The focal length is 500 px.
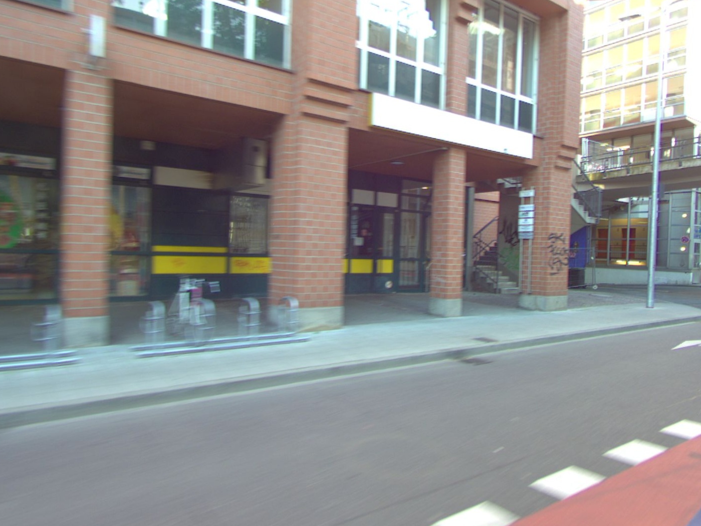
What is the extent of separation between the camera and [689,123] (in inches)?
1148

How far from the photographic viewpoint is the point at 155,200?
1101 centimetres

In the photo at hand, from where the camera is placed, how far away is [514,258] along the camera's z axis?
1773 centimetres

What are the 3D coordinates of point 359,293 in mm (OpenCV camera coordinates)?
(255, 853, 14378)

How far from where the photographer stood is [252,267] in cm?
1255

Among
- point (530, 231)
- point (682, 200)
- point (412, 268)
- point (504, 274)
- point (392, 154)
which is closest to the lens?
point (392, 154)

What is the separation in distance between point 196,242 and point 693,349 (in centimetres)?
1011

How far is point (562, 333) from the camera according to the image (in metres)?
9.68

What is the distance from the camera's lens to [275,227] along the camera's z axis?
885 cm

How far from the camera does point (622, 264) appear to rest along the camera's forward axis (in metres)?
32.0

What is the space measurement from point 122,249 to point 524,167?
33.9 feet

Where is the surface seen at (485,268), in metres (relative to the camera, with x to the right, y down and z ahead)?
(4.63, 0.19, 17.37)

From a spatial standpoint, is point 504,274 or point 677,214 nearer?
point 504,274

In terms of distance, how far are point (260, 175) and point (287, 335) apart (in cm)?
389

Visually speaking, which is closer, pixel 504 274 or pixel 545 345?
pixel 545 345

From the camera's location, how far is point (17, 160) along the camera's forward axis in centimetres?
932

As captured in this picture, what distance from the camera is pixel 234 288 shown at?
40.2ft

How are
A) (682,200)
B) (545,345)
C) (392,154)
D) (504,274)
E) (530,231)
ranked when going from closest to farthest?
1. (545,345)
2. (392,154)
3. (530,231)
4. (504,274)
5. (682,200)

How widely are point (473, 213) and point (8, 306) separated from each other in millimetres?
13808

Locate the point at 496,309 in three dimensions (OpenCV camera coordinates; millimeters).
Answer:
(3579, 1109, 12461)

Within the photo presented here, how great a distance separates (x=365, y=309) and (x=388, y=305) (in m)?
1.20

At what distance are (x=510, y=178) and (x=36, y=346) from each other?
14.1 m

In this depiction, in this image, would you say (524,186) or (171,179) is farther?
(524,186)
